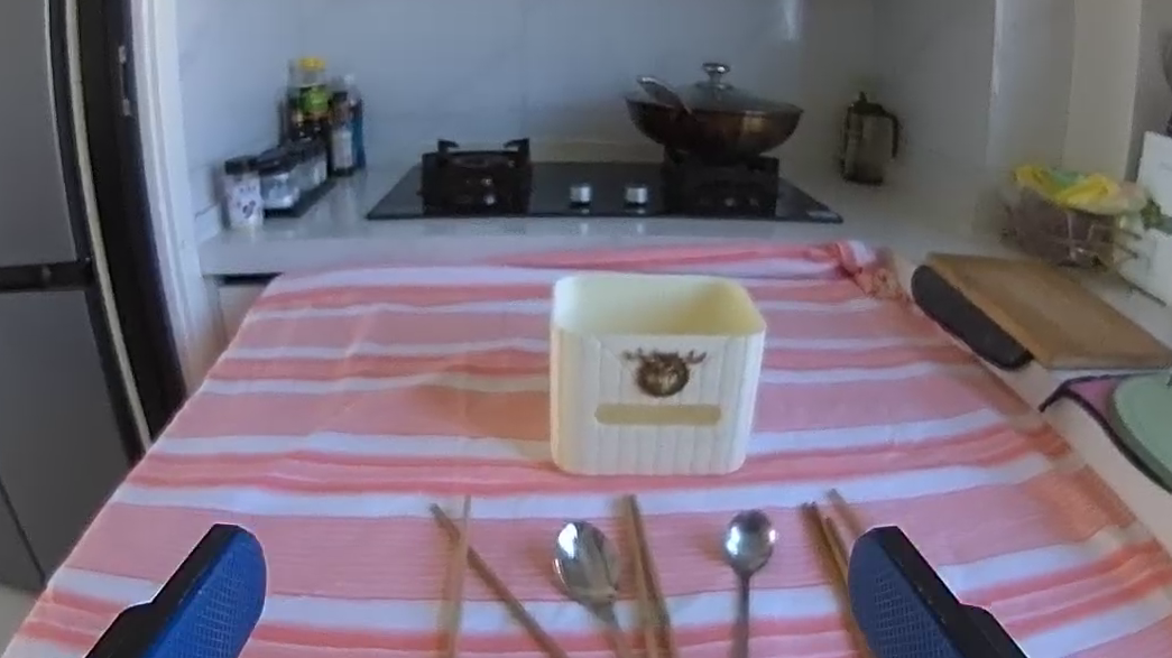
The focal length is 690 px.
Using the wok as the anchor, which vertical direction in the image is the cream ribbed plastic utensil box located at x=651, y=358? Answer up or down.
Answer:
down
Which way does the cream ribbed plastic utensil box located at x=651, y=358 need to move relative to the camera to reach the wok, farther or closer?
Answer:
farther
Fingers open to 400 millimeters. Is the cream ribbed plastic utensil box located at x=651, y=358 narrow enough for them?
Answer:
yes
